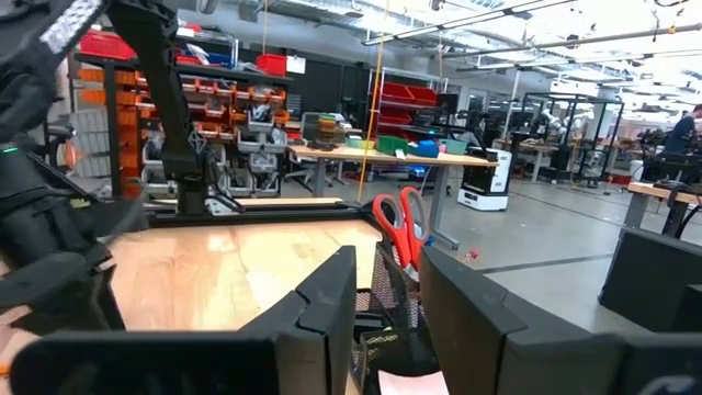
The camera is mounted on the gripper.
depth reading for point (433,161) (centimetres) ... 265
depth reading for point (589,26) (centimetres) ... 510
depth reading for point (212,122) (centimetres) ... 221
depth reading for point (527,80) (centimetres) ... 572
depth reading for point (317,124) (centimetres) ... 302
